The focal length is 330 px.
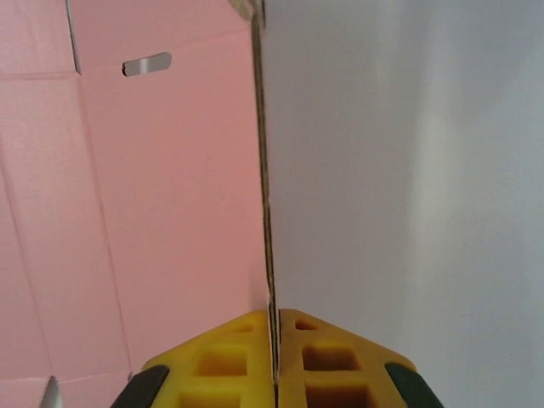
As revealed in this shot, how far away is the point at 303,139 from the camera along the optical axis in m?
0.177

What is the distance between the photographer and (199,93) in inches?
6.43

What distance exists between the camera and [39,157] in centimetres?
15.8

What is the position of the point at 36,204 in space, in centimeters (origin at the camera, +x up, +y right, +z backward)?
(0.0, -11.7, -16.2)

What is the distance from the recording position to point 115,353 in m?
0.178

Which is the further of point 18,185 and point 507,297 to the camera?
point 507,297

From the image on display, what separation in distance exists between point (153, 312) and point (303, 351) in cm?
12.9

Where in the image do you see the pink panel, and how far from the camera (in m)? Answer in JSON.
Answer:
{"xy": [162, 213], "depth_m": 0.170}

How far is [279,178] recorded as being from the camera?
177 mm

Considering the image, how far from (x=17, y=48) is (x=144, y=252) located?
0.358 feet

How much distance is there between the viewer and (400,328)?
0.192m

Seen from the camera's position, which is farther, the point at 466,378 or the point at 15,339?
the point at 466,378

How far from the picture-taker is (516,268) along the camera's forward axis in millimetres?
197

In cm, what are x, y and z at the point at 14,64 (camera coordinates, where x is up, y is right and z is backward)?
(6.3, -11.7, -14.9)

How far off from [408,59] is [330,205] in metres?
0.091

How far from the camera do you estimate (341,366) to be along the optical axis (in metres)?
0.073

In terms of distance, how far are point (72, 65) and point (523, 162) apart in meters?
0.246
